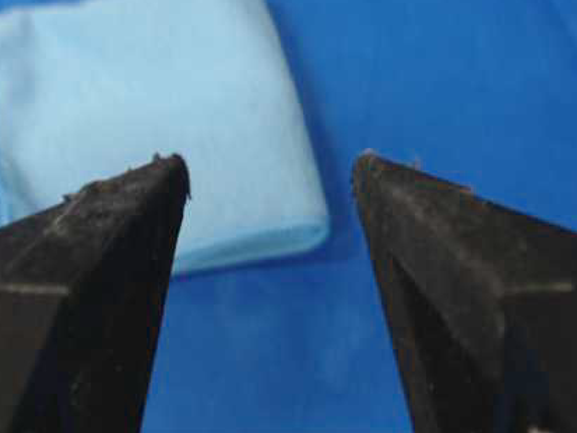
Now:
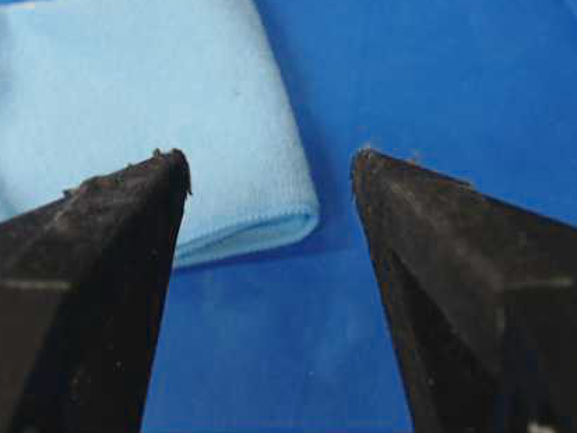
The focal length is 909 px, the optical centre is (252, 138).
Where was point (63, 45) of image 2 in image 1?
[84, 50]
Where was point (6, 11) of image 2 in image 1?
[30, 15]
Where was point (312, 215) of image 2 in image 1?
[322, 226]
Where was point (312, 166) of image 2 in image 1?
[321, 178]
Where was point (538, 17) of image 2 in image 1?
[541, 39]
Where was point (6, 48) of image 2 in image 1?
[29, 51]
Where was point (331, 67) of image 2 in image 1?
[342, 81]
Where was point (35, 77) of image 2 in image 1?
[57, 81]
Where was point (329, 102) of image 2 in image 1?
[338, 116]
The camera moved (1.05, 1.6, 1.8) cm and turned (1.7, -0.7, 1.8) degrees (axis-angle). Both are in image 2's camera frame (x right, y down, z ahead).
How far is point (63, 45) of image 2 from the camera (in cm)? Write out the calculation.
Same point in image 1: (84, 50)
Lens distortion: small
Without the rotation = (84, 50) rotated by (-1.7, 0.7, -1.8) degrees = (94, 82)
Parallax in y = 82 - 45 = 37 px
Pixels from centre = 82 - 138 = -56 px
Depth = (focal length · move down - pixels from centre · move ahead) / parallax = (909 · 1.6 - (-56) · 1.8) / 37 = (1454.4 - (-100.8)) / 37 = 1555.2 / 37 = 42.0 cm
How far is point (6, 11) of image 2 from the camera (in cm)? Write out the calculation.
Same point in image 1: (30, 15)
Lens distortion: small
Without the rotation = (30, 15) rotated by (-1.7, 0.7, -1.8) degrees = (39, 49)
Parallax in y = 49 - 11 = 38 px
Pixels from centre = 49 - 138 = -89 px
Depth = (focal length · move down - pixels from centre · move ahead) / parallax = (909 · 1.6 - (-89) · 1.8) / 38 = (1454.4 - (-160.2)) / 38 = 1614.6 / 38 = 42.5 cm
